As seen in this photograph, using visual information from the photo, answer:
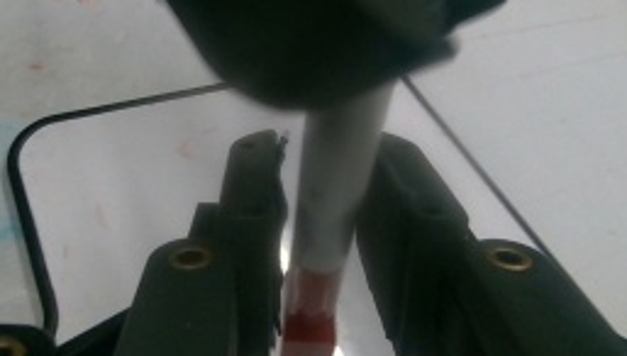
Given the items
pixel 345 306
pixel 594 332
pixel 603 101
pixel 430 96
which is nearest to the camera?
pixel 594 332

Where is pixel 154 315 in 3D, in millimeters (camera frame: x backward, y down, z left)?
(-59, 16, 18)

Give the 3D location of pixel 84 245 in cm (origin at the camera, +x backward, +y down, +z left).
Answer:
(-14.8, 1.9, 6.6)

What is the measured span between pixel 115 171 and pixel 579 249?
6.67 inches

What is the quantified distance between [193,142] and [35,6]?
0.308 feet

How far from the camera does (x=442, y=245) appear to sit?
2.97 inches

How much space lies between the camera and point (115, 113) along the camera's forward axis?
0.588 ft

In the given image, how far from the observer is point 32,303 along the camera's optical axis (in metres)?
0.138

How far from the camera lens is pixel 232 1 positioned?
4.9 centimetres

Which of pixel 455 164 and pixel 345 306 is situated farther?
pixel 455 164

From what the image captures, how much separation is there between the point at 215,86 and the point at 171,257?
5.47 inches

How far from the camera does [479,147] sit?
22.4 cm

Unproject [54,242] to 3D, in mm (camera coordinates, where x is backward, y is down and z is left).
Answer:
(-146, 18, 73)

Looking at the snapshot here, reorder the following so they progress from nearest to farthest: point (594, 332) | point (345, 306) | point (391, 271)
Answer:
point (594, 332) < point (391, 271) < point (345, 306)

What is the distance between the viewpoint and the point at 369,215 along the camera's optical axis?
0.092 meters

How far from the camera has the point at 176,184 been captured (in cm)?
16.9

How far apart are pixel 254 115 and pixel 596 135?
6.37 inches

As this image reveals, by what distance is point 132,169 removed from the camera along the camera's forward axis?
0.168 m

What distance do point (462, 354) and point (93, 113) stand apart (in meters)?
0.150

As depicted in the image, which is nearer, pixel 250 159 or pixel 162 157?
pixel 250 159

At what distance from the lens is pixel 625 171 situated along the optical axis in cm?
24.2

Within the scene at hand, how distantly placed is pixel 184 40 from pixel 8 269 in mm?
115

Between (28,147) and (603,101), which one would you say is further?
(603,101)
